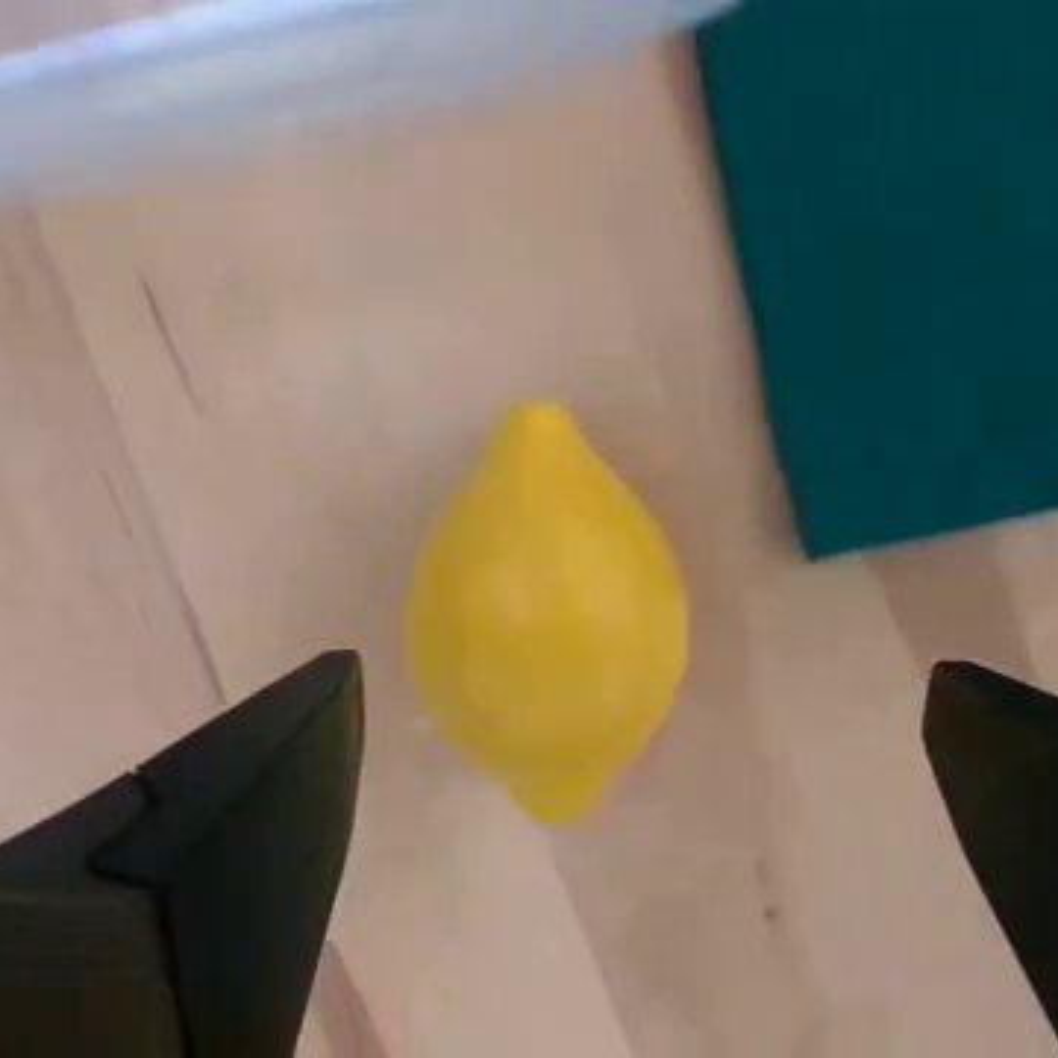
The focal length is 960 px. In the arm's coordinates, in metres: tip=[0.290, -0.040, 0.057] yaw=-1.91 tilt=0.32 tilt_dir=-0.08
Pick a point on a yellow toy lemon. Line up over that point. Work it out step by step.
Yellow toy lemon: pixel (545, 606)
Where the gripper would land: (637, 653)
Error right in the picture ≈ -0.013 m
Error up in the picture ≈ 0.007 m
Picture right, in the arm's axes = (cos(yaw), sin(yaw)) = (cos(-1.91), sin(-1.91)) = (-0.333, -0.943)
Picture up, in the arm's axes = (-sin(yaw), cos(yaw)) = (0.943, -0.333)
Move = error right × picture right + error up × picture up = -0.013 × (-0.333, -0.943) + 0.007 × (0.943, -0.333) = (0.011, 0.010) m
New position = tip + move = (0.290, -0.040) + (0.011, 0.010) = (0.301, -0.030) m
Distance to move = √(0.011² + 0.010²) = 0.015 m
Lined up before the move (within 0.02 m)? 0.015 < 0.02, so yes
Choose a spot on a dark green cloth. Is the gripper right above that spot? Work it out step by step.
Dark green cloth: pixel (988, 151)
Where the gripper would land: (637, 653)
Error right in the picture ≈ 0.059 m
Error up in the picture ≈ 0.080 m
Picture right, in the arm's axes = (cos(yaw), sin(yaw)) = (cos(-1.91), sin(-1.91)) = (-0.333, -0.943)
Picture up, in the arm's axes = (-sin(yaw), cos(yaw)) = (0.943, -0.333)
Move = error right × picture right + error up × picture up = 0.059 × (-0.333, -0.943) + 0.080 × (0.943, -0.333) = (0.056, -0.082) m
New position = tip + move = (0.290, -0.040) + (0.056, -0.082) = (0.346, -0.122) m
Distance to move = √(0.056² + (-0.082)²) = 0.099 m
Lined up (within 0.02 m)? 0.099 ≥ 0.02, so no
